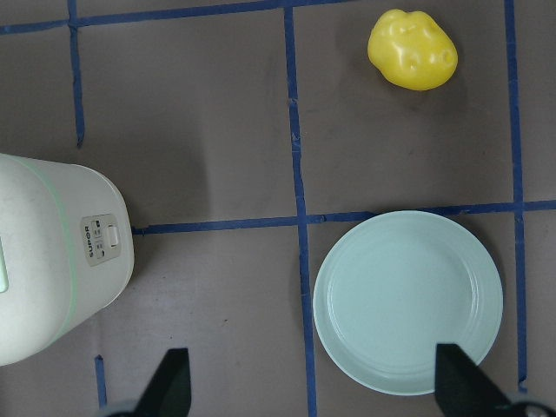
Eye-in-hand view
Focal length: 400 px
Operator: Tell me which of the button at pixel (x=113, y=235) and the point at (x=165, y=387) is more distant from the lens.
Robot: The button at pixel (x=113, y=235).
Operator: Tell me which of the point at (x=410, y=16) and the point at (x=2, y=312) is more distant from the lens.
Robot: The point at (x=410, y=16).
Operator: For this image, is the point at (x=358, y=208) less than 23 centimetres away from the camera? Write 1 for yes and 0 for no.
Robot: 0
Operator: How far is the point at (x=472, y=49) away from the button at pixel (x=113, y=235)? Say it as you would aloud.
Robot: Forty-two centimetres.
